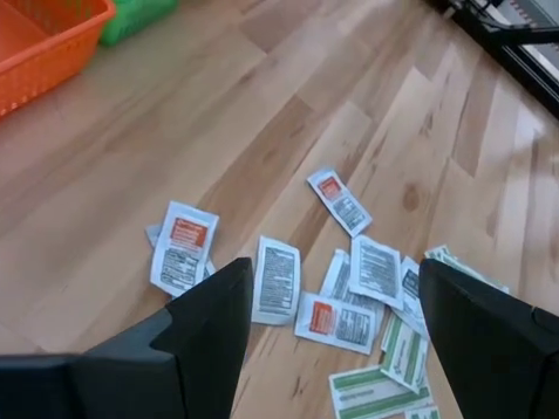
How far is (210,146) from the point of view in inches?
11.68

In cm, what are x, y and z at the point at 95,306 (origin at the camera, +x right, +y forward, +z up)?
(-10.3, 21.9, -5.4)

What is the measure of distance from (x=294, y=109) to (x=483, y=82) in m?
0.367

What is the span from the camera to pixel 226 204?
281 millimetres

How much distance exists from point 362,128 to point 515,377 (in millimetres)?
343

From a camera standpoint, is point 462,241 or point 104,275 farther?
point 462,241

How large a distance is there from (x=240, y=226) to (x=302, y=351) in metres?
0.098

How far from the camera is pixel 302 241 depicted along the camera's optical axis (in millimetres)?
295

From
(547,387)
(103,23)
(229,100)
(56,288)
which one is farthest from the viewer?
(229,100)

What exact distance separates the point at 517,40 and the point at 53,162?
0.678 m

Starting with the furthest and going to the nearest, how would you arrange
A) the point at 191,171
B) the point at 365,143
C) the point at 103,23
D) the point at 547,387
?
the point at 365,143
the point at 191,171
the point at 103,23
the point at 547,387

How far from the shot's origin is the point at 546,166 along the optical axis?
0.526 meters

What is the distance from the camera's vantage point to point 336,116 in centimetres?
37.4

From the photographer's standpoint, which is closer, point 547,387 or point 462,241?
point 547,387

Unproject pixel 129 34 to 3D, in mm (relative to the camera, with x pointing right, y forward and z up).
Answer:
(-117, 306, 137)

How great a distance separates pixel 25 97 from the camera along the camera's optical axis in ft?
0.791

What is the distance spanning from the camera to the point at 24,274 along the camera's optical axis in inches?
8.33

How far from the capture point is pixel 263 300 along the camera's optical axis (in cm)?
26.0

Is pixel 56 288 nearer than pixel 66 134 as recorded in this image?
Yes

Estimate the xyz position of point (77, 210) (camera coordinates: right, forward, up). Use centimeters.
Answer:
(-12.1, 23.7, 0.0)

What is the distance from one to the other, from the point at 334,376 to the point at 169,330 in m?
0.224

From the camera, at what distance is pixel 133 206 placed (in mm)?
252

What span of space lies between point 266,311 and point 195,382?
0.646 feet
